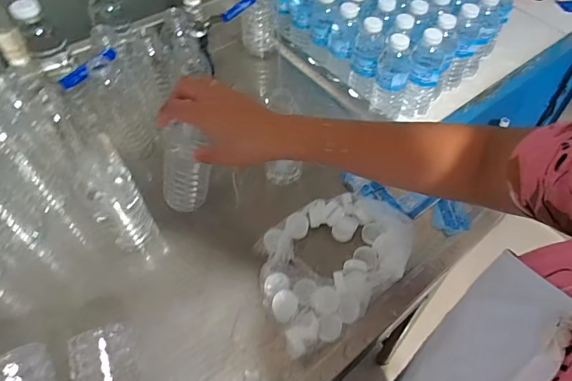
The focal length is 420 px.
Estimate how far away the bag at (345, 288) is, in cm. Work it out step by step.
Endpoints: (266, 305), (410, 219)
True span: about 22.4 cm
Span in pixels = sqrt((410 - 266)^2 + (305 - 219)^2) = 168 px
Depth = focal length * true span / span in pixels = 420 * 22.4 / 168 = 56.0 cm
